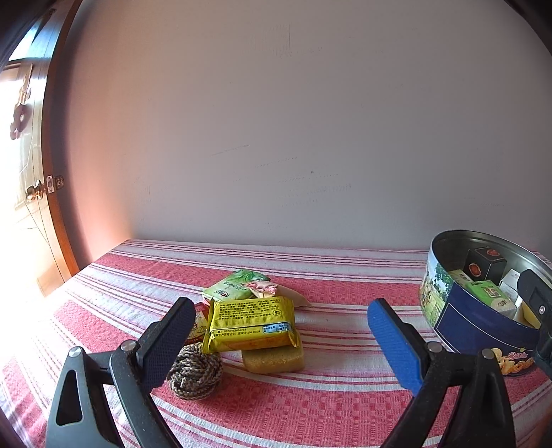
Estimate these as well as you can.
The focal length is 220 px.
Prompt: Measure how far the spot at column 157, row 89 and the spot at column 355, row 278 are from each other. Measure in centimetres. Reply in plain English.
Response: The distance of the spot at column 157, row 89 from the spot at column 355, row 278 is about 55.2 centimeters.

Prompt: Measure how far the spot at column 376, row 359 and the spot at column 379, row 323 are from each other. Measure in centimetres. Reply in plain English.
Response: The distance of the spot at column 376, row 359 from the spot at column 379, row 323 is about 12.3 centimeters.

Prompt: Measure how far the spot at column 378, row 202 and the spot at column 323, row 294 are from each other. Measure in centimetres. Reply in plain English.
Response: The distance of the spot at column 378, row 202 from the spot at column 323, row 294 is about 20.0 centimeters.

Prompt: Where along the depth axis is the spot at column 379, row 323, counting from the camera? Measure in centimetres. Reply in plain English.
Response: The image puts the spot at column 379, row 323 at a depth of 8.7 centimeters.

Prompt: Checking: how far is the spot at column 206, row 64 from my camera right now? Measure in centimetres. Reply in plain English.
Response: The spot at column 206, row 64 sits 33.8 centimeters from the camera.

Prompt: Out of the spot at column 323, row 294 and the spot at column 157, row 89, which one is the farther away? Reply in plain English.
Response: Given the spot at column 323, row 294 and the spot at column 157, row 89, the farther one from the lens is the spot at column 157, row 89.

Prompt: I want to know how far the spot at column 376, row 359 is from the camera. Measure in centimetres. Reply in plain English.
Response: The spot at column 376, row 359 appears at a camera distance of 16.4 centimeters.

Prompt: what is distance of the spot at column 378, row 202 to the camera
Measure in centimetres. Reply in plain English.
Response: Relative to the camera, the spot at column 378, row 202 sits at a depth of 36.1 centimeters.

